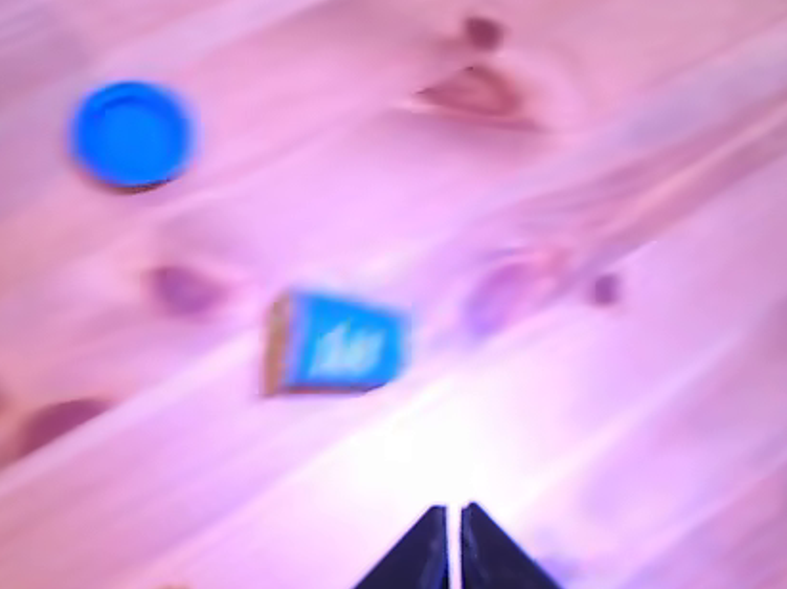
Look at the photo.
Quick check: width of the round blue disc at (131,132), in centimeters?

3.8cm.

